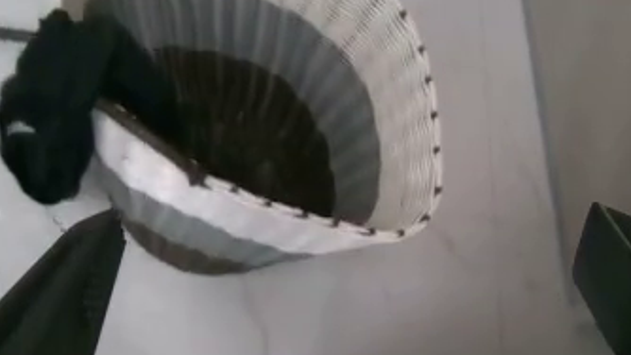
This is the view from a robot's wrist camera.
1. From this vantage point, how far off is the surface at (597, 167) (centimeters)?
From the viewpoint of this photo, the surface at (597, 167) is 117.2cm away.
2. Give the depth of the surface at (174, 40) relative to the camera. In centimeters, please.
The distance between the lens and the surface at (174, 40) is 93.6cm.
3. Range to the surface at (325, 131) (centimeters)?
In camera coordinates, the surface at (325, 131) has a depth of 94.1cm.
4. Range to the surface at (210, 216) (centimeters)?
The depth of the surface at (210, 216) is 68.1cm.
5. Which is nearer to us in this shot, the surface at (276, 193) or the surface at (6, 121)?
Depth-wise, of the surface at (276, 193) and the surface at (6, 121), the nearer is the surface at (6, 121).
